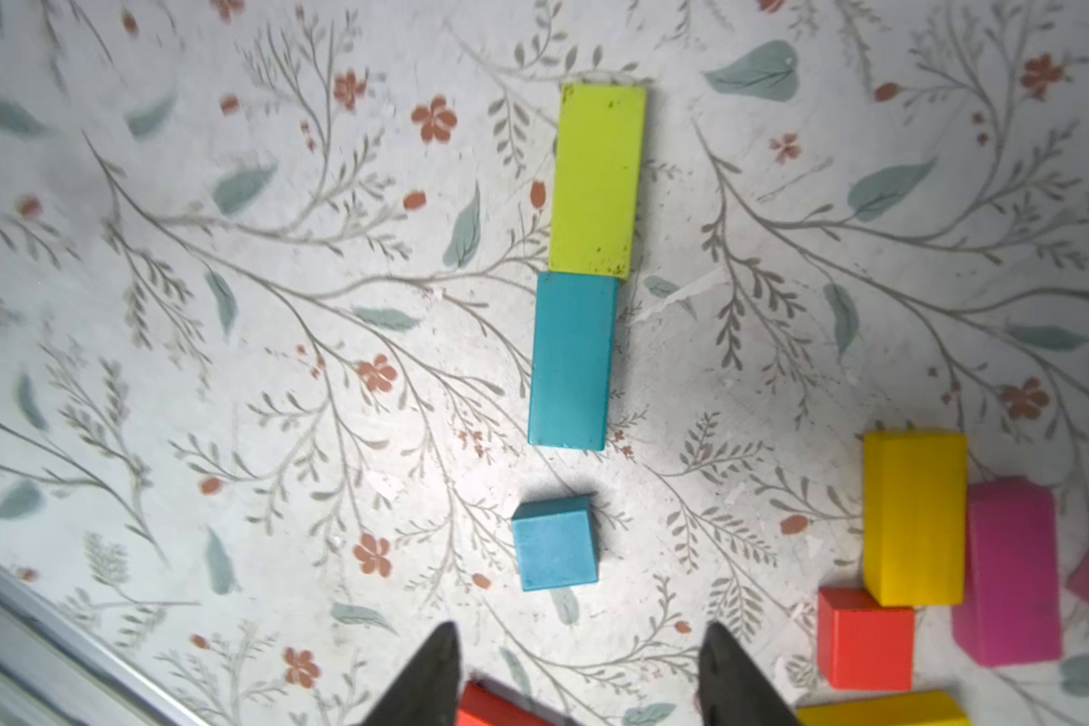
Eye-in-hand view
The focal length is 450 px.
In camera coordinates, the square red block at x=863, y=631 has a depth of 16.7cm.
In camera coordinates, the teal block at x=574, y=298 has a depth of 16.2cm.
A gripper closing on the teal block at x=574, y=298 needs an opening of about 2.8cm.
